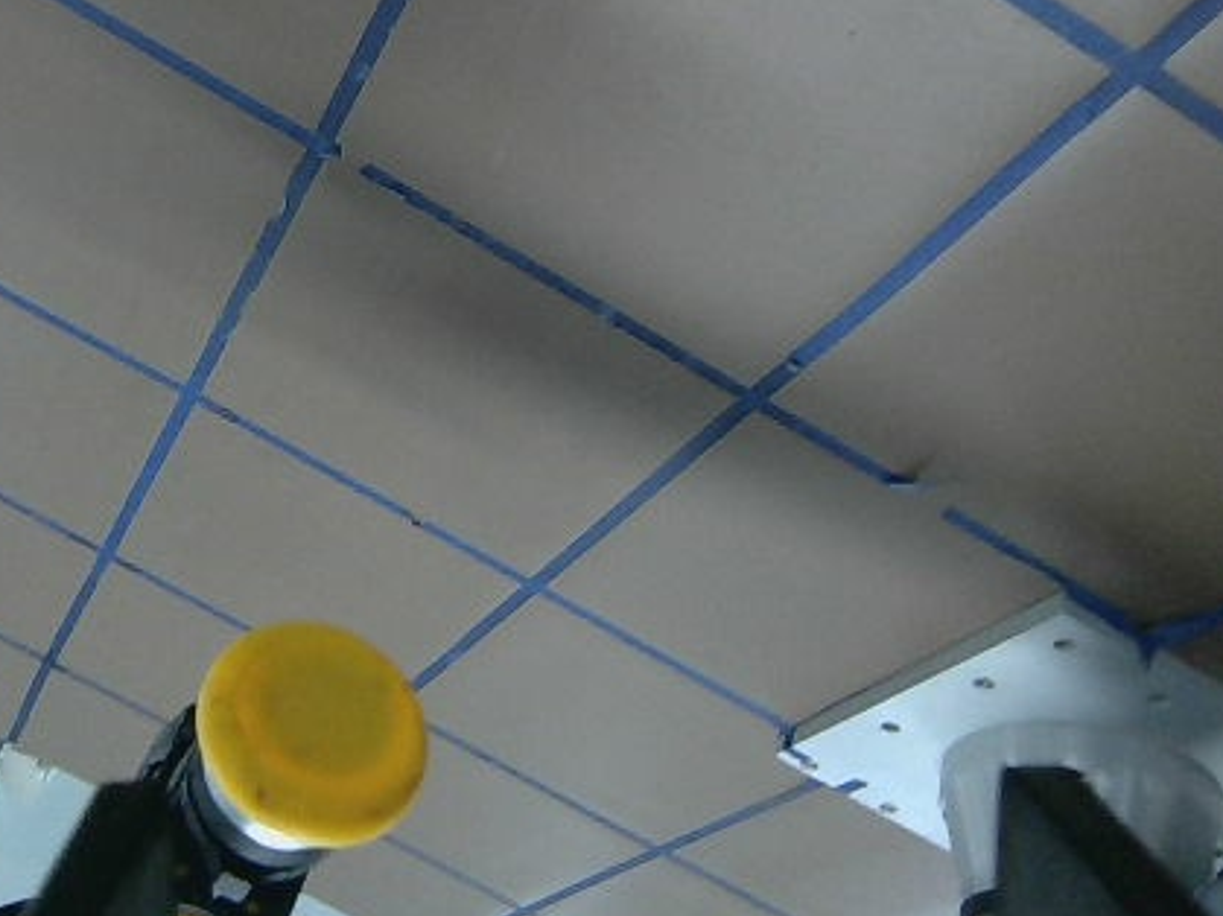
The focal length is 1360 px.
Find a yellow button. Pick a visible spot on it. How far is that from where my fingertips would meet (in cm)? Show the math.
Where the fingertips would meet: at (575, 803), depth ~ 16.0 cm
Yellow button: at (310, 722), depth ~ 28.7 cm
Forward = object depth - fingertip depth = 28.7 - 16.0 = 12.7 cm
Right of the fingertips ~ -4.7 cm
Down from the fingertips ~ 2.8 cm
Distance = sqrt(forward**2 + right**2 + down**2) = sqrt(12.7**2 + (-4.7)**2 + 2.8**2) = 13.8 cm
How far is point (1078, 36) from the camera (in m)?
0.474
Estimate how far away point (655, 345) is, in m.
0.653
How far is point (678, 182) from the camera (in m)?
0.576
